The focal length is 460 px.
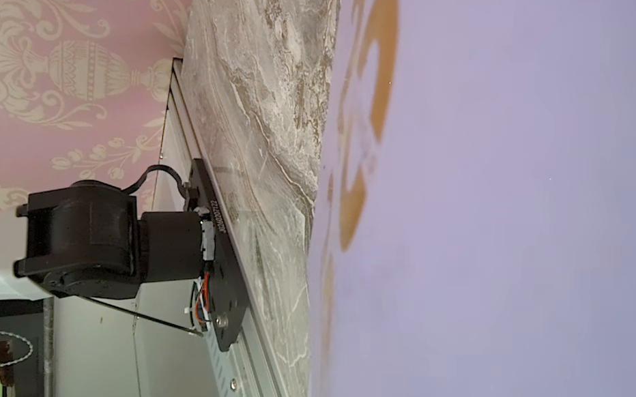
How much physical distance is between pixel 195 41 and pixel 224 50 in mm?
122

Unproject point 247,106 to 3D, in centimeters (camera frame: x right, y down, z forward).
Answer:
(-5.9, -7.4, 39.5)

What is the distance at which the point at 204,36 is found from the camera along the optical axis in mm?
521

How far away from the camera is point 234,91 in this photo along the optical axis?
0.423 m

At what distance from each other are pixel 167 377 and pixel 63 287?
337 mm

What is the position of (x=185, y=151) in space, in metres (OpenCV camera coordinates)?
(-0.168, -0.057, 0.596)

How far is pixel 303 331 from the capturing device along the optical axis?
0.982ft

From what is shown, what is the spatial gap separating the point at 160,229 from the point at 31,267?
103mm

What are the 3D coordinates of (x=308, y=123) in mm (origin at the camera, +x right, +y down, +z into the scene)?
(-5, -45, 293)

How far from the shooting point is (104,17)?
0.602m

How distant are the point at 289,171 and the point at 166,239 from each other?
17.2 cm

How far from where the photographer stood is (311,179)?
290 millimetres

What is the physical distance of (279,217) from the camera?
1.090 ft

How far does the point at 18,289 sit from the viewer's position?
0.376m

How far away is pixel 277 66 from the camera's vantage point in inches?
13.27

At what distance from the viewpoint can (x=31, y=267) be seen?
36.3 centimetres
